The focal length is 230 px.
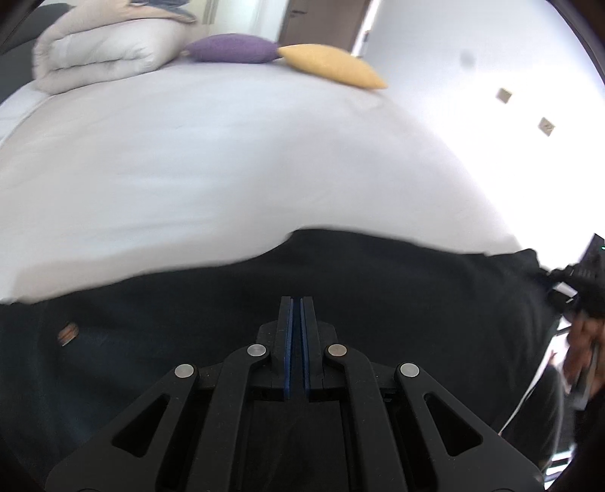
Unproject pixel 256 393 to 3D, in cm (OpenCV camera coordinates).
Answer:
(-1.4, 4.9, 6.3)

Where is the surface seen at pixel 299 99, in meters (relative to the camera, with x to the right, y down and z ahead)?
(0.004, -0.367, 0.514)

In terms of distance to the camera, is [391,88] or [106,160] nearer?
[106,160]

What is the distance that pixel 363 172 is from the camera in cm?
35.4

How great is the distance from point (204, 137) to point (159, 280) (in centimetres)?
25.8

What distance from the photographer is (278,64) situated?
0.830 meters

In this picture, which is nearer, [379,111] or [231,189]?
[231,189]

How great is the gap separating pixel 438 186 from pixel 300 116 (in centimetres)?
32.1

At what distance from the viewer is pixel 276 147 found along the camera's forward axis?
342mm

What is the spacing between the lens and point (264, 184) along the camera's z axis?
28.4 cm

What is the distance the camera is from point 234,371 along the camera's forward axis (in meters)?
0.064

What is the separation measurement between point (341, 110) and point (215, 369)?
0.619m

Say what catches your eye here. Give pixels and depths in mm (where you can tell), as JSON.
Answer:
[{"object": "folded white duvet", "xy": [106, 57]}, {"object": "white bed", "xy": [227, 151], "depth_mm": 309}, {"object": "purple cushion", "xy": [231, 47]}, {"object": "copper rivet", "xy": [68, 333]}, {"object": "yellow cushion", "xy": [329, 66], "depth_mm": 723}]

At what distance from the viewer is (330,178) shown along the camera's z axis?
0.322 metres

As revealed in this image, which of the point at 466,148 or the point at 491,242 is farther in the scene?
the point at 466,148

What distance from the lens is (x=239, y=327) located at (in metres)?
0.143

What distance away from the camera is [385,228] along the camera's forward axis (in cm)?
28.1

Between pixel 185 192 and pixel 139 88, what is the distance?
1.760 feet
